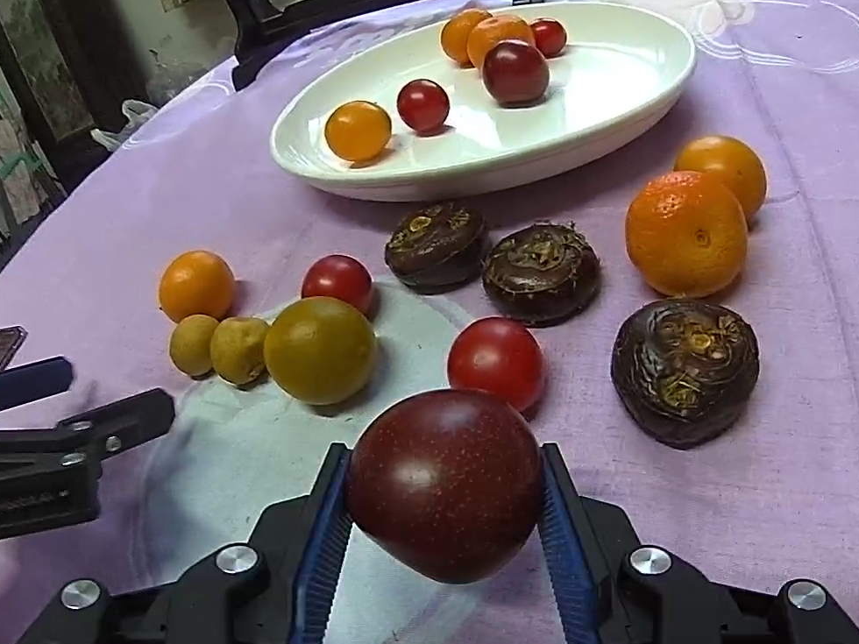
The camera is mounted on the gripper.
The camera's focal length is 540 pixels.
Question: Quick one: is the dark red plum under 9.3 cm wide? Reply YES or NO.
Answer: YES.

